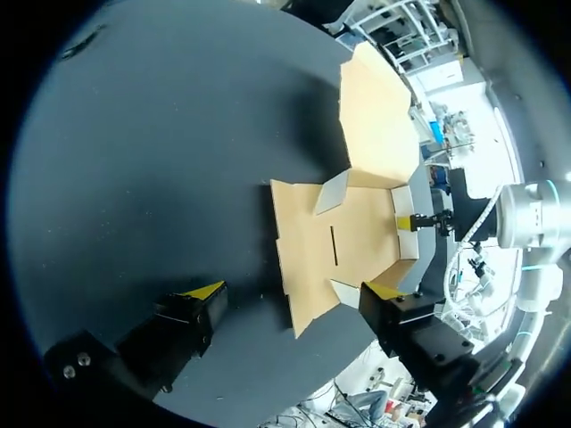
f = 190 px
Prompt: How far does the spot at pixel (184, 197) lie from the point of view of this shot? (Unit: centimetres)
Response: Around 12.0 cm.

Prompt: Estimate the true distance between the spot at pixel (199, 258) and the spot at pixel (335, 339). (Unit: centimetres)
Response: It comes to 18.7 cm.

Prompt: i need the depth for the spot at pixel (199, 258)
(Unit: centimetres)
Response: That's 12.2 cm.

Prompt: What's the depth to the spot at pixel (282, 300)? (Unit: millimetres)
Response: The spot at pixel (282, 300) sits about 161 mm away.

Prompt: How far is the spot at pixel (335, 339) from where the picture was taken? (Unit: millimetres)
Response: That's 198 mm.

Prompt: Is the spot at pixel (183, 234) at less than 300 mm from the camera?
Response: Yes.

